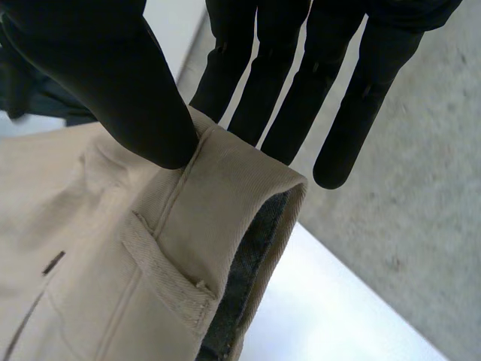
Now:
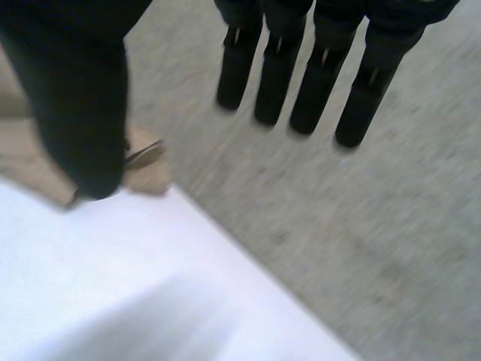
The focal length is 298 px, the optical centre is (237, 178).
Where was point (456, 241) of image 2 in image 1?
out of view
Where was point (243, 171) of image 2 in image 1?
[352, 197]
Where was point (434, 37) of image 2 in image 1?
out of view
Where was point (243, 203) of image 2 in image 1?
[353, 229]
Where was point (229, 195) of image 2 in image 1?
[338, 220]
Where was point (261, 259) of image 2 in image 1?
[374, 285]
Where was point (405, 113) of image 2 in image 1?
out of view
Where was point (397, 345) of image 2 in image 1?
out of view
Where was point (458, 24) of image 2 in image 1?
out of view
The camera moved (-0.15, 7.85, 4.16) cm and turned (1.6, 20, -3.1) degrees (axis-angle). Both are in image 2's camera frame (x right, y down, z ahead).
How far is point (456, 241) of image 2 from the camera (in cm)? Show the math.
In image 1: out of view, so can't triangulate
Estimated depth ≈ 48.4 cm
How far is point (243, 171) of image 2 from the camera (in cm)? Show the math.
In image 1: (352, 197)
Lens distortion: small
Without the rotation = (352, 197) rotated by (-1.6, -20, 3.1) degrees = (242, 207)
Parallax in y = 207 − 171 = 36 px
Pixels from centre = 207 − 178 = 29 px
Depth = (focal length × move down − pixels from centre × move ahead) / parallax = (298 × 7.85 − 29 × 4.16) / 36 = (2339.3 − 120.64) / 36 = 2218.66 / 36 = 61.6 cm
